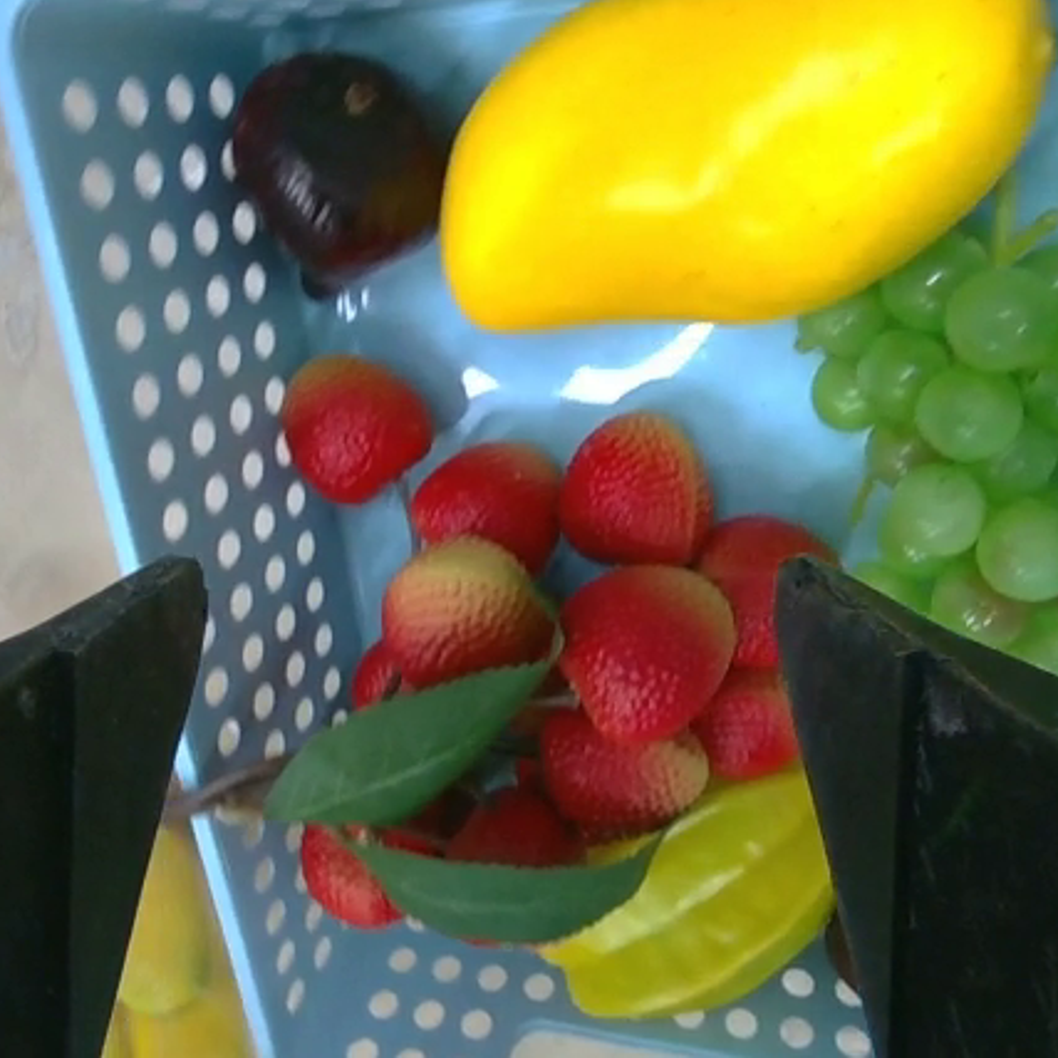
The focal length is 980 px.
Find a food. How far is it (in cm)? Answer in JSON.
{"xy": [358, 424], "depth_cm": 23.9}
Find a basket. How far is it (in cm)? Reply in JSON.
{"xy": [137, 16], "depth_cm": 18.7}
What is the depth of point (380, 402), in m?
0.24
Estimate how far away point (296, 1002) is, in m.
0.27
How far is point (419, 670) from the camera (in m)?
0.21
